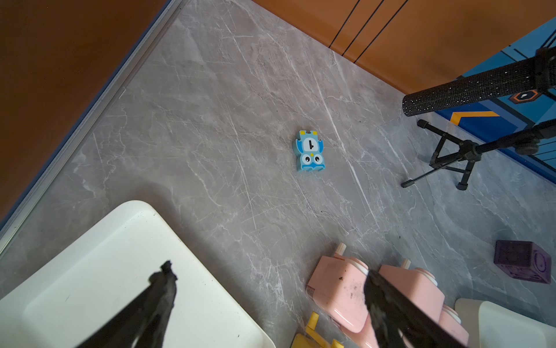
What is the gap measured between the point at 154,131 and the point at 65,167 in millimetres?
117

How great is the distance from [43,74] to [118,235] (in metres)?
0.22

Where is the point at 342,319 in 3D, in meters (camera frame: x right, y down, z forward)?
(0.085, 0.168, 0.237)

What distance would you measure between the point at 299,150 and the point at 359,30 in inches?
11.83

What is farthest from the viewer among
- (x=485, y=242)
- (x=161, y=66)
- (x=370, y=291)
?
(x=485, y=242)

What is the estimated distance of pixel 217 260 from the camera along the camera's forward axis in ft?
0.93

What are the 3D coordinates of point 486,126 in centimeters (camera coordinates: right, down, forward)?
(56.1, -11.1, 50.9)

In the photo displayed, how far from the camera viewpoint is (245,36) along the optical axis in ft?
1.29

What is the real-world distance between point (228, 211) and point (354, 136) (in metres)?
0.29

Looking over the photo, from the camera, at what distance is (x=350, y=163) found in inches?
15.28

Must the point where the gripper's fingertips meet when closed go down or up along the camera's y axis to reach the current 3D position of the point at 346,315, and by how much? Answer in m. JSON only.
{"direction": "down", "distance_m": 0.114}

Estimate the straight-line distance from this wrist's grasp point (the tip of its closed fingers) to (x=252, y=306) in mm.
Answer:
232

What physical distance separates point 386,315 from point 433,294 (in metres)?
0.29

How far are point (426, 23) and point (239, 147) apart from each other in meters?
0.43

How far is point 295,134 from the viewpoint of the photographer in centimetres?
37.0

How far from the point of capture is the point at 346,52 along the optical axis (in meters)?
0.47

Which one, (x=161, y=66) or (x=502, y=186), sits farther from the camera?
(x=502, y=186)

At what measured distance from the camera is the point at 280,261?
30.8cm

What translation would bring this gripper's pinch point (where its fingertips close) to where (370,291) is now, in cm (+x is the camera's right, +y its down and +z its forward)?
(4.6, 0.3, -0.3)

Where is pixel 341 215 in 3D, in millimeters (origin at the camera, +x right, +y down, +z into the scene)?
(125, 75, 355)

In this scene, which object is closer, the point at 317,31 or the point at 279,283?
the point at 279,283

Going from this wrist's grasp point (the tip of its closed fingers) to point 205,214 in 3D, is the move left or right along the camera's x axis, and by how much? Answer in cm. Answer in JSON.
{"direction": "left", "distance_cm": 10.2}

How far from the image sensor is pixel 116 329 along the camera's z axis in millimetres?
65

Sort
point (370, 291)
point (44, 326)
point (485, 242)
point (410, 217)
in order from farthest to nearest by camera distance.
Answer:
point (485, 242) > point (410, 217) > point (44, 326) > point (370, 291)

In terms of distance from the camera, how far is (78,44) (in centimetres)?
27.8

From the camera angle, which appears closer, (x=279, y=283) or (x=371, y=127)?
(x=279, y=283)

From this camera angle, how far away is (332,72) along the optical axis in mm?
433
